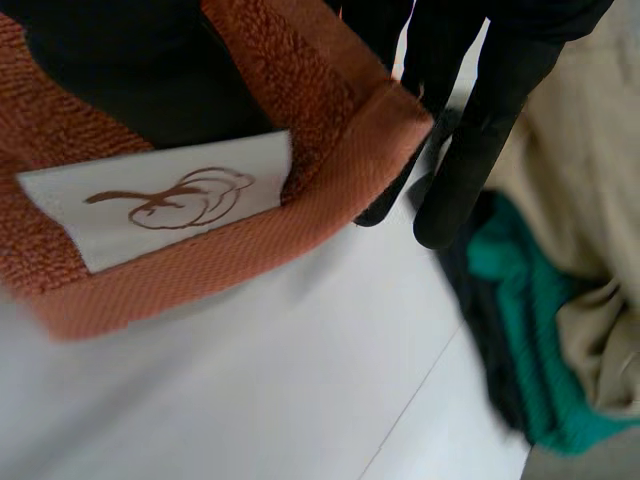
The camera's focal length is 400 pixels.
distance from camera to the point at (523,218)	240 millimeters
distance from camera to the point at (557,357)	244 millimeters
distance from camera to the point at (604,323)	226 millimeters
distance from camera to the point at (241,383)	162 millimeters
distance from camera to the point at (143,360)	139 millimeters
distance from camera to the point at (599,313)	225 millimeters
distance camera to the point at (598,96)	205 millimeters
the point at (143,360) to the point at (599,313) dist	240 millimeters
